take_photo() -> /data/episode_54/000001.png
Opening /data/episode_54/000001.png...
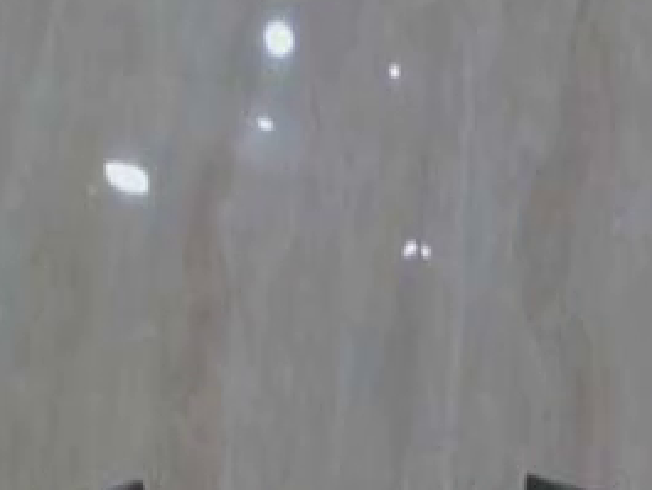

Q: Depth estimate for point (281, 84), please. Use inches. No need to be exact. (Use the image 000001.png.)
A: ~25 inches
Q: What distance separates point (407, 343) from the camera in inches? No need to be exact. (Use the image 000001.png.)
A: ~24 inches
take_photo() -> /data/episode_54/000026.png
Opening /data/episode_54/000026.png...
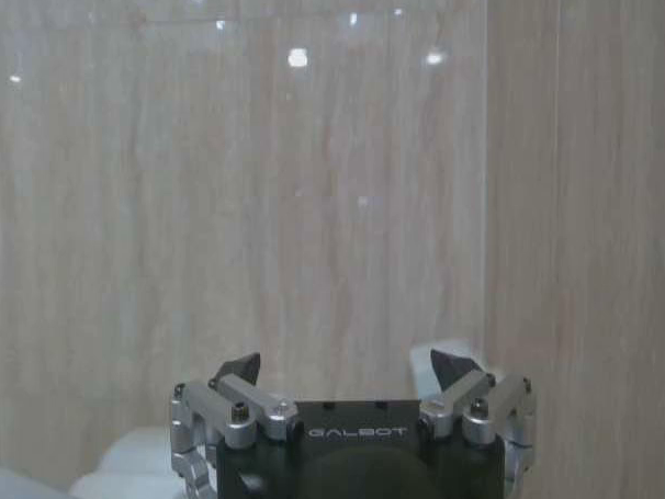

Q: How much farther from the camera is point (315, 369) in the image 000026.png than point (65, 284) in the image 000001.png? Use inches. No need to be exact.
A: 6 inches
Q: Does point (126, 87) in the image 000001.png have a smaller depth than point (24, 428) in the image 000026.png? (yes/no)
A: yes
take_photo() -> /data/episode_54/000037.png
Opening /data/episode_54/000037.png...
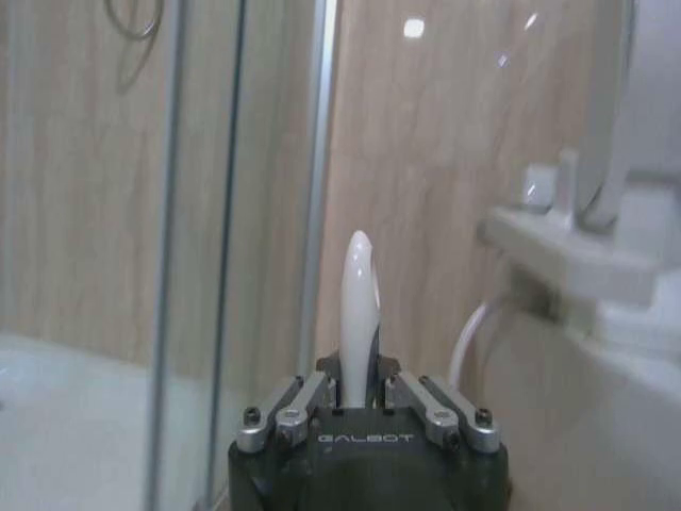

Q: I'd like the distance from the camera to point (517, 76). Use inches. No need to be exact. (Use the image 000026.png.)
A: ~21 inches
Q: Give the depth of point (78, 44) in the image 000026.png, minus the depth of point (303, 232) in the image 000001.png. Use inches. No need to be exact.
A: 4 inches
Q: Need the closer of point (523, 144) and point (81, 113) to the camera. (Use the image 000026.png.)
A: point (523, 144)
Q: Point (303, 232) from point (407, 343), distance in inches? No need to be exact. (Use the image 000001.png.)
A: ~4 inches
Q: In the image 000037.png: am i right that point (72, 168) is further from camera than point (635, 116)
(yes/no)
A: yes
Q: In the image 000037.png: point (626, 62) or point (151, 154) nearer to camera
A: point (626, 62)
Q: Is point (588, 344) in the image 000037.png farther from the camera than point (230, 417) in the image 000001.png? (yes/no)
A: no
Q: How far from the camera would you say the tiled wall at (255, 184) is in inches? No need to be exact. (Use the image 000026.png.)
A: ~28 inches
